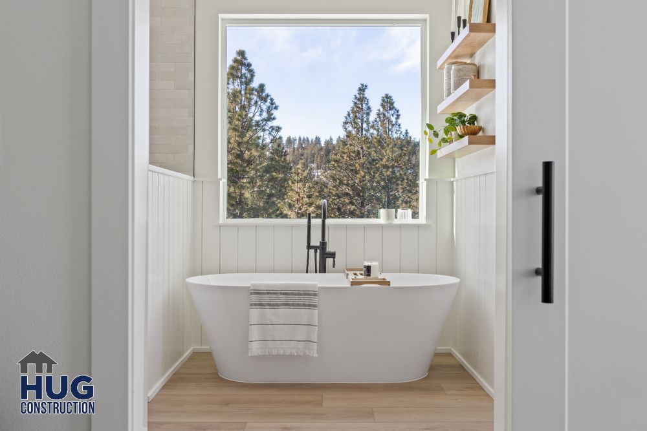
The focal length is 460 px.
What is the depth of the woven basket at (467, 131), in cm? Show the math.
Edge pixels: (456, 130), (482, 128)
True size: about 16.6 cm
Apparent size = sqrt((482 - 456)^2 + (130 - 128)^2) = 26 px
Distance = focal length * true size / apparent size = 460 * 16.6 / 26 = 293.7 cm
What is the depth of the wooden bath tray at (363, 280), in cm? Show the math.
Edge pixels: (347, 279), (388, 279)
True size: about 28.4 cm
Apparent size = 388 - 347 = 41 px
Distance = focal length * true size / apparent size = 460 * 28.4 / 41 = 318.6 cm
